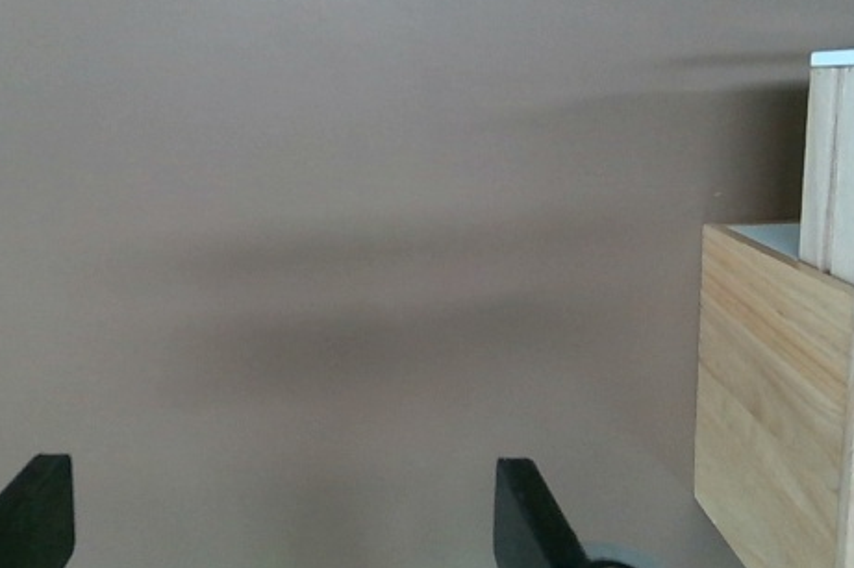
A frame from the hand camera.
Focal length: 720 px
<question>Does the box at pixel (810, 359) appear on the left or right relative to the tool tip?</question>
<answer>Right.</answer>
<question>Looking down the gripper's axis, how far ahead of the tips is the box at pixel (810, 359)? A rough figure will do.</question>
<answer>0.28 m.</answer>
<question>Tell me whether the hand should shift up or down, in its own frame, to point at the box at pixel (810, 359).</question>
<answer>Down.</answer>
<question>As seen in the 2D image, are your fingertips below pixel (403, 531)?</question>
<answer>No.</answer>
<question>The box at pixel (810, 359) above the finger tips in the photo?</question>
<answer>Yes.</answer>
